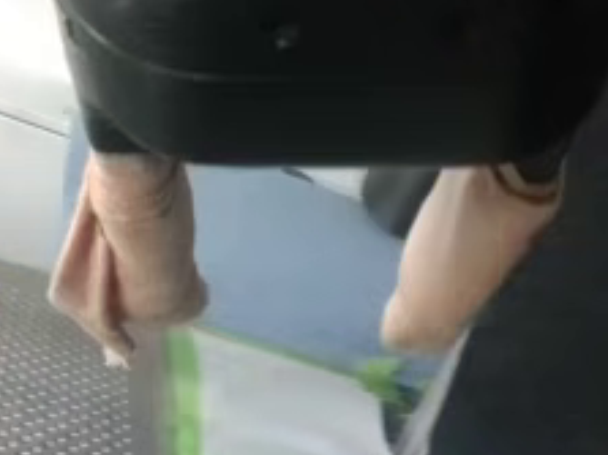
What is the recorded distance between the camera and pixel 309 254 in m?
1.317

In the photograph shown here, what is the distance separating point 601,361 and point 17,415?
1.877 feet

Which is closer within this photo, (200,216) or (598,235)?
(598,235)

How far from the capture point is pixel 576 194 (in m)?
0.863

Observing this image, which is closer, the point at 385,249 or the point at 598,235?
the point at 598,235

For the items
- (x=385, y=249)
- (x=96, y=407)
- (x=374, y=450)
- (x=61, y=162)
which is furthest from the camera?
(x=385, y=249)

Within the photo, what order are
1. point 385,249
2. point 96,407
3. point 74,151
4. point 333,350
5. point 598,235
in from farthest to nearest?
1. point 385,249
2. point 74,151
3. point 333,350
4. point 598,235
5. point 96,407

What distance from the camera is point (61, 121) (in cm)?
137.7

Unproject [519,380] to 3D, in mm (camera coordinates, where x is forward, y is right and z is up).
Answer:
(902, 230, -164)

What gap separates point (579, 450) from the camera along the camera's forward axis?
2.867 feet

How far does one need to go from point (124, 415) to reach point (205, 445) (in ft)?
0.276

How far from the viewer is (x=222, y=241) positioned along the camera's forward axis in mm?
1234

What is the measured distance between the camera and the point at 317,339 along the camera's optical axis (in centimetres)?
114.1

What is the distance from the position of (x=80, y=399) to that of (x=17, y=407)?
0.067 metres

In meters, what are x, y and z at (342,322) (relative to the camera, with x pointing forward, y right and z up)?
(1.196, 0.055, -0.138)

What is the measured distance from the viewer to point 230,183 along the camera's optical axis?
1389 millimetres

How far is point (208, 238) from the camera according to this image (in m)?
1.224

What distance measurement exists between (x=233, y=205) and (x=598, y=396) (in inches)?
26.17

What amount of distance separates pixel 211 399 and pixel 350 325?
36.8 cm

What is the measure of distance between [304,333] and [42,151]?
1.816ft

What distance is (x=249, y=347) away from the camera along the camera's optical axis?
1.032 m

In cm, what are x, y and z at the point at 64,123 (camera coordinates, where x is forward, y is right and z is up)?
(137.6, -40.3, 17.4)

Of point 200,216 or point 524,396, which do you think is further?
point 200,216
